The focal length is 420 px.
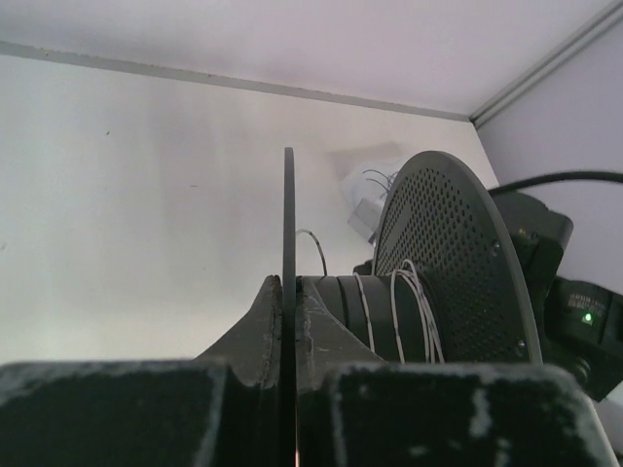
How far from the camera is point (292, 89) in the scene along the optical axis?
2.364 feet

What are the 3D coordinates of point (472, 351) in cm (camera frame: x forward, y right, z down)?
(14.2, 5.4, 4.0)

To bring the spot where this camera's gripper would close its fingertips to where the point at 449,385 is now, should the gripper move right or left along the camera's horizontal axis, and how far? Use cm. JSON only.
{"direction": "right", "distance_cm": 1.8}

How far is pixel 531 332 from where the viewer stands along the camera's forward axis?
117 millimetres

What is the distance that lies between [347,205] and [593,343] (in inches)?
16.37

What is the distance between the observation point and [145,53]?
0.583m

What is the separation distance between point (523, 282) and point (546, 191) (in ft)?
2.810

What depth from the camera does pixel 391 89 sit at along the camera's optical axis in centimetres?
80.4

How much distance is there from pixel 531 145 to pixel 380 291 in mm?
854

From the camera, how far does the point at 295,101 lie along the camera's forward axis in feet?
2.319

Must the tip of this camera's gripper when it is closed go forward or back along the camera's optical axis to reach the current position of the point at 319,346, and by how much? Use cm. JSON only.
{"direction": "back", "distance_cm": 6.5}

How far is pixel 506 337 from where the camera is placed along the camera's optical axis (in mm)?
125

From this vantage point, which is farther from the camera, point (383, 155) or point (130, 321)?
point (383, 155)

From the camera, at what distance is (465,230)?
0.151m

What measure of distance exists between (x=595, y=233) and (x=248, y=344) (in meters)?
0.891

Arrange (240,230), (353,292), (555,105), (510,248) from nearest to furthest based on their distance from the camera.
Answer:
(510,248)
(353,292)
(240,230)
(555,105)

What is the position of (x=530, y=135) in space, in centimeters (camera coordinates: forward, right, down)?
(89.0, 45.7, -20.5)

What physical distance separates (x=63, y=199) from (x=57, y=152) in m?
0.063

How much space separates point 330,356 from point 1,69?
59.4 centimetres

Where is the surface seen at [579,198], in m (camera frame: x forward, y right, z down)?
(0.814, 0.512, -0.066)

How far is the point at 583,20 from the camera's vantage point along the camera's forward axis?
763 mm

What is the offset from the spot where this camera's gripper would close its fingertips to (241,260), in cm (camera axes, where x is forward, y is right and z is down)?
(38.9, -8.3, 1.6)

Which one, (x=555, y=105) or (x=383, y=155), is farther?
(x=555, y=105)

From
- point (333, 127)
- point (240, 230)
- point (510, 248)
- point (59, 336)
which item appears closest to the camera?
point (510, 248)

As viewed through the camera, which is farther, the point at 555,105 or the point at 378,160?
the point at 555,105

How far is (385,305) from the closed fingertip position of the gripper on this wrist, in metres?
0.048

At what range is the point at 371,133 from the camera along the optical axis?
2.517ft
